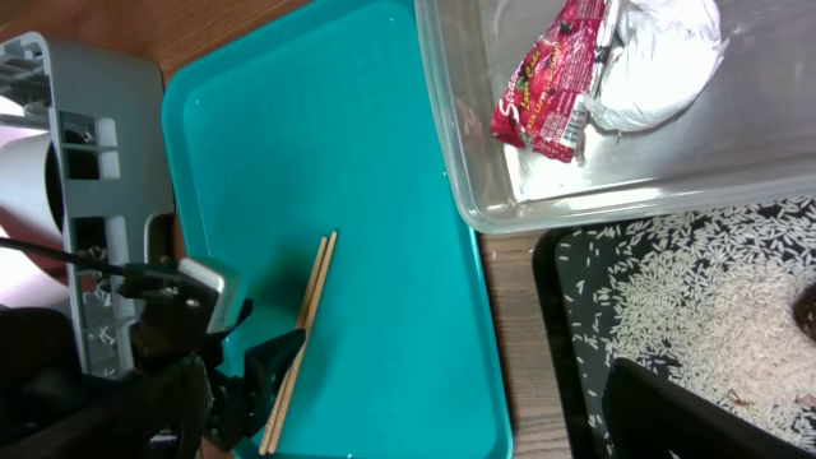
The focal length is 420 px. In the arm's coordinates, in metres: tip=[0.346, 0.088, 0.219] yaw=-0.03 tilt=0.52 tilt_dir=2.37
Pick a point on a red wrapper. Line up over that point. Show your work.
Red wrapper: at (550, 77)
Going straight down, the gripper lands at: (526, 250)
Error right in the image ≈ 0.015 m
Error up in the image ≈ 0.115 m
Image right, in the arm's axes = (cos(yaw), sin(yaw)) = (cos(-0.03), sin(-0.03)) = (1.000, -0.030)
Image up, in the arm's axes = (-sin(yaw), cos(yaw)) = (0.030, 1.000)
Move = error right · image right + error up · image up = 0.015 · (1.000, -0.030) + 0.115 · (0.030, 1.000) = (0.018, 0.115) m
Goal = tip + move = (0.346, 0.088) + (0.018, 0.115) = (0.364, 0.203) m
Distance to move = √(0.018² + 0.115²) = 0.116 m
Lined up before the move (within 0.02 m)? 0.116 ≥ 0.02, so no
